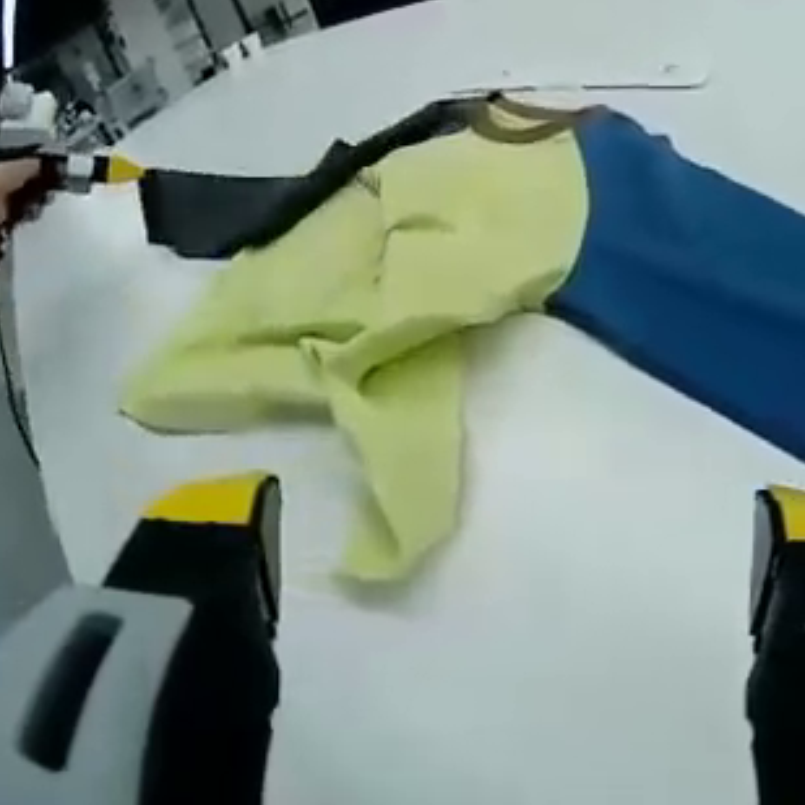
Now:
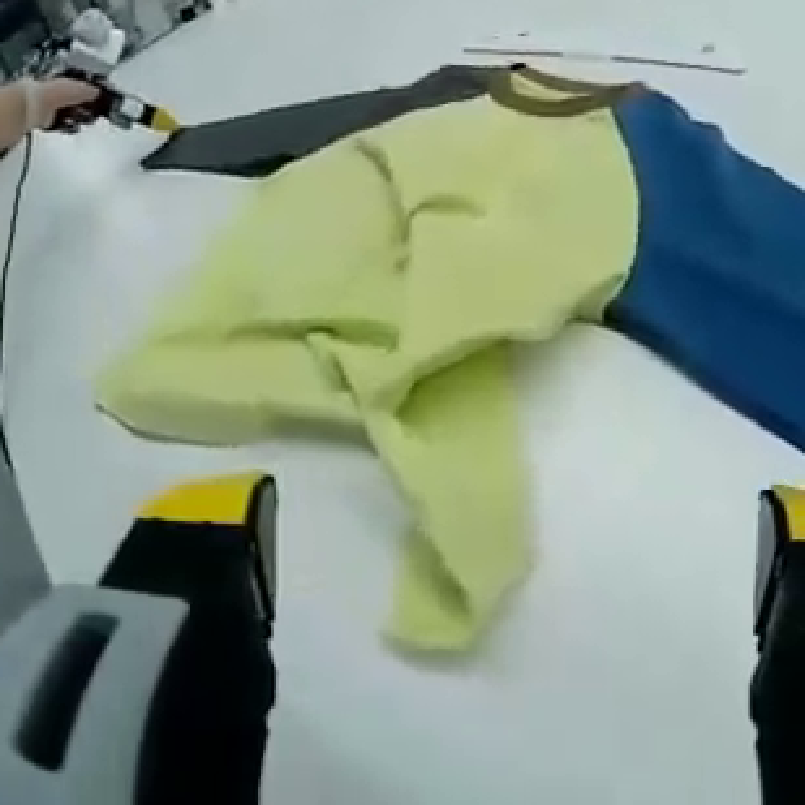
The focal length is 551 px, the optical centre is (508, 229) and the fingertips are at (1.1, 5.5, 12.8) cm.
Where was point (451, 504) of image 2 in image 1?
[394, 462]
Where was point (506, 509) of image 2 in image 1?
[442, 465]
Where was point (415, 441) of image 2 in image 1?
[368, 407]
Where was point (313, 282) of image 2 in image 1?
[306, 295]
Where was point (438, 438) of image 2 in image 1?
[390, 405]
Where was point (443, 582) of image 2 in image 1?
[384, 528]
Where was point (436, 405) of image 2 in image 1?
[393, 382]
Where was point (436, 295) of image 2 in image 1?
[400, 294]
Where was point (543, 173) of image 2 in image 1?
[505, 190]
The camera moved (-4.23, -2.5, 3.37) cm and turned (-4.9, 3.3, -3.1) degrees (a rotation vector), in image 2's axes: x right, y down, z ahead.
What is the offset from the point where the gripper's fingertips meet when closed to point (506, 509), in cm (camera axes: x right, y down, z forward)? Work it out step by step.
Same point in image 1: (442, 465)
Lens distortion: large, but it has little effect on this depth
Without the rotation = (442, 465) rotated by (4.9, -3.3, 3.1) degrees = (401, 408)
Disparity in x = 401 - 506 = -105 px
Pixels from centre = 401 - 508 = -107 px
Depth = (focal length * move right - pixels from centre * move ahead) / disparity = (551 * (-4.23) - (-107) * 3.37) / (-105) = (-2330.73 - (-360.59)) / (-105) = -1970.14 / (-105) = 18.8 cm
Right of the camera ~ -0.1 cm
Down from the camera ~ 10.5 cm
Offset = (right, down, depth) - fingertips = (-0.1, 10.5, 18.8) - (1.1, 5.5, 12.8) = (-1.2, 5.0, 6.0) cm
Would the fingertips close on that exact spot? no
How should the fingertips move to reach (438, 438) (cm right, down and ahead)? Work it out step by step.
Same point in image 1: (390, 405)
Lens distortion: small
Without the rotation = (390, 405) rotated by (4.9, -3.3, 3.1) degrees = (351, 349)
Disparity in y = 349 - 438 = -89 px
Pixels from centre = 349 - 229 = 120 px
Depth = (focal length * move down - pixels from centre * move ahead) / disparity = (551 * (-2.5) - 120 * 3.37) / (-89) = (-1377.5 - 404.4) / (-89) = -1781.9 / (-89) = 20.0 cm
Right of the camera ~ -2.7 cm
Down from the camera ~ 8.1 cm
Offset = (right, down, depth) - fingertips = (-2.7, 8.1, 20.0) - (1.1, 5.5, 12.8) = (-3.8, 2.6, 7.2) cm
Would the fingertips close on that exact spot? no
